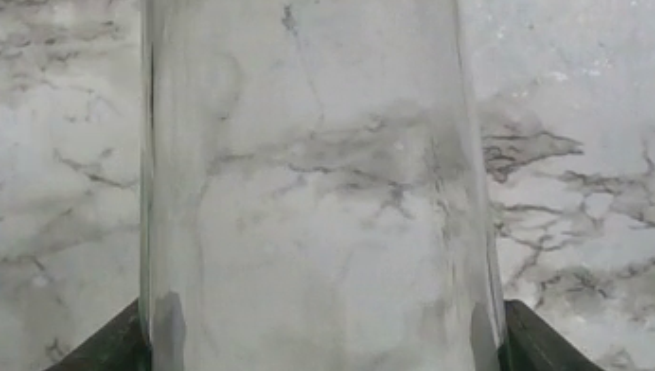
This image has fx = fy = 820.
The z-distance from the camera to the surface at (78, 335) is 31cm.
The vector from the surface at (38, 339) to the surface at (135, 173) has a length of 7cm.
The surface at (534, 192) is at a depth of 29cm.
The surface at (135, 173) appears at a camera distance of 30cm.
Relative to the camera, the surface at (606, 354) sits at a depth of 30cm.
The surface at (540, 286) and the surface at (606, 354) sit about 4cm from each other.
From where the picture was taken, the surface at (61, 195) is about 30cm away.
